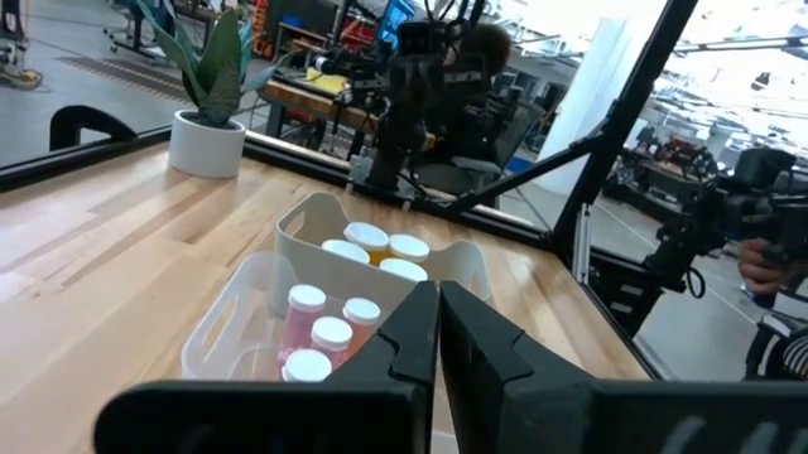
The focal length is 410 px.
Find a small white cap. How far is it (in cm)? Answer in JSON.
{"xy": [332, 333], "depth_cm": 27.8}
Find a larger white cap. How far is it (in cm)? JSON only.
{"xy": [307, 296], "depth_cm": 31.0}
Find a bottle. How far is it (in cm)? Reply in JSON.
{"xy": [360, 310], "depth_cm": 31.1}
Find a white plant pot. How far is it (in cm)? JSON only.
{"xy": [206, 149], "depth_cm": 57.5}
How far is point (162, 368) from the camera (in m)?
0.279
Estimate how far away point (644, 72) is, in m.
0.666
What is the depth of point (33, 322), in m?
0.279
